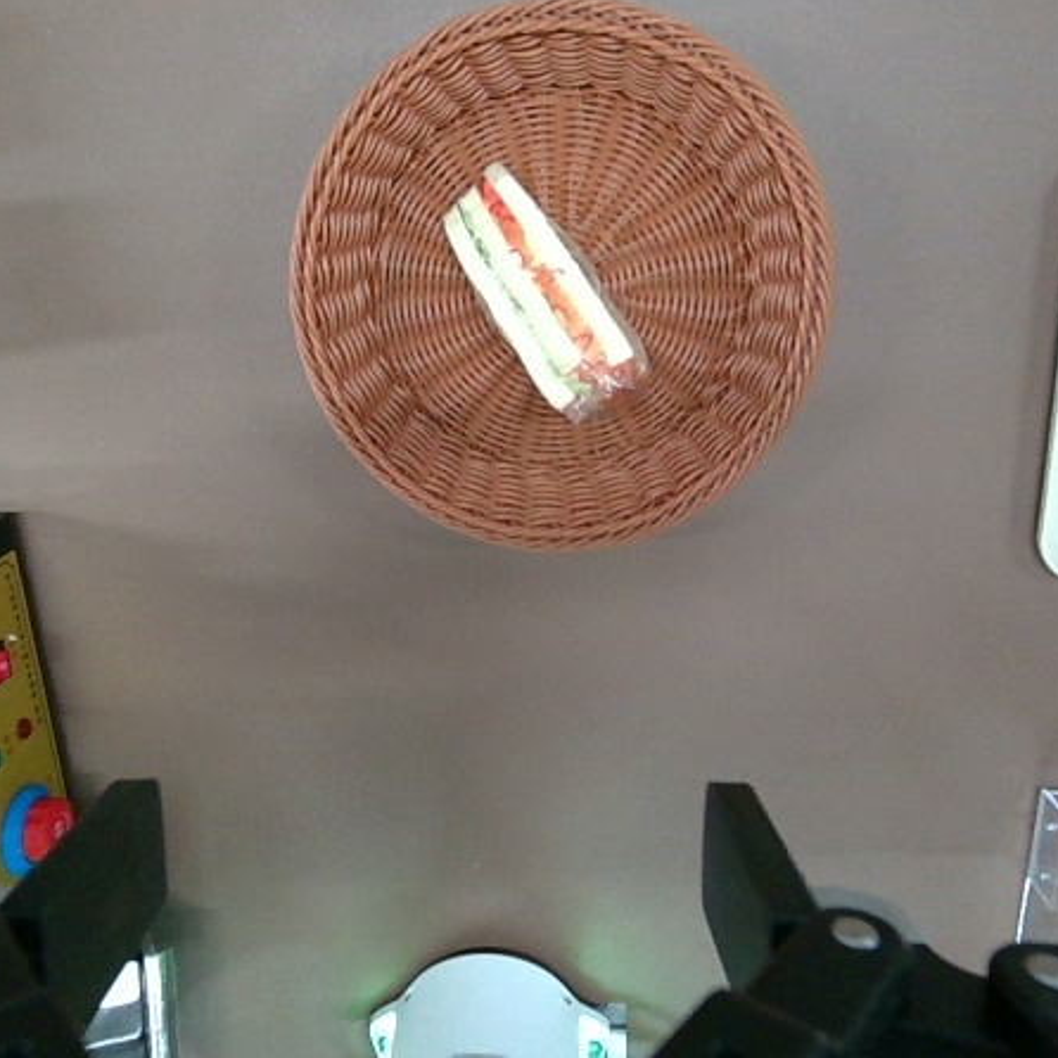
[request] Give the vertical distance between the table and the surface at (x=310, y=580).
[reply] About 0.0 inches.
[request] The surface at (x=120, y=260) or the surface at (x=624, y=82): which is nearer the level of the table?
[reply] The surface at (x=120, y=260).
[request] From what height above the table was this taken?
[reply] About 22.2 inches.
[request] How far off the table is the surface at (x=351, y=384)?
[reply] About 1.7 inches.
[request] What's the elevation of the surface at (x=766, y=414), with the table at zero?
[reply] About 2.2 inches.
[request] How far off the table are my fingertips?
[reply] About 16.7 inches.
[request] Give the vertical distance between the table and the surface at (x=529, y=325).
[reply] About 4.1 inches.
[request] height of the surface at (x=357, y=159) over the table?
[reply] About 1.8 inches.
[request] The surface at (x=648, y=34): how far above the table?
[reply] About 2.3 inches.
